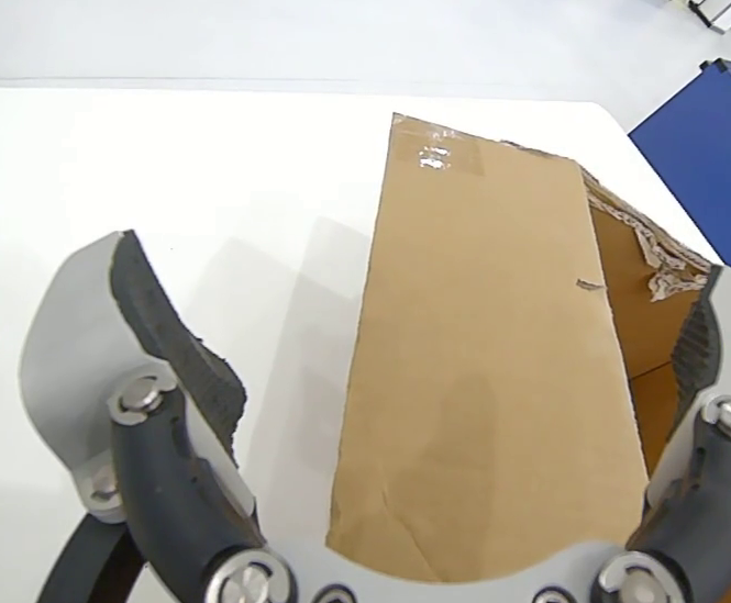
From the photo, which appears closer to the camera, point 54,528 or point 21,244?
point 54,528

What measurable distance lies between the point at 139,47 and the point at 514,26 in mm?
2067

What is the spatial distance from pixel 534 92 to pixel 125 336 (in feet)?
8.43

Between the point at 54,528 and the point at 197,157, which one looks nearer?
the point at 54,528

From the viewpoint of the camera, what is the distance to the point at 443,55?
6.697 ft

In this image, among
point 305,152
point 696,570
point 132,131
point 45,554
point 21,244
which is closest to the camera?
point 696,570

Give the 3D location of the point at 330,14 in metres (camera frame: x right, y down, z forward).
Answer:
(-0.129, -0.986, 1.748)

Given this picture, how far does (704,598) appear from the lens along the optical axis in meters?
0.07

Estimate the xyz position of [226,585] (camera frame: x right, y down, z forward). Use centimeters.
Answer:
(-1.7, 3.6, 7.2)

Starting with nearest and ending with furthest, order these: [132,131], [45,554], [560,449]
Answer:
[560,449]
[45,554]
[132,131]

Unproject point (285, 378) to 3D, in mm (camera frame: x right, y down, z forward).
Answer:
(-46, 44, 324)

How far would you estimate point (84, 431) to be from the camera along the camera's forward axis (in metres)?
0.09

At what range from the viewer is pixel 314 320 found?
354 mm

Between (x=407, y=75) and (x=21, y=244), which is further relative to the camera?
(x=407, y=75)

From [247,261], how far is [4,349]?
13.4cm

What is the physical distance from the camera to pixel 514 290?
0.24m

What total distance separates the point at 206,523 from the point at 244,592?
13 mm

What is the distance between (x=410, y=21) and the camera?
6.669 feet

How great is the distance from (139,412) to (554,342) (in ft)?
0.60

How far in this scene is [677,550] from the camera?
7.1 centimetres

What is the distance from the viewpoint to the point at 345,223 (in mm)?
409

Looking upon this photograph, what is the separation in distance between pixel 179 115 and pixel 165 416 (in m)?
0.34

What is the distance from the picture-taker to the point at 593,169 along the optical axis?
71.4 cm
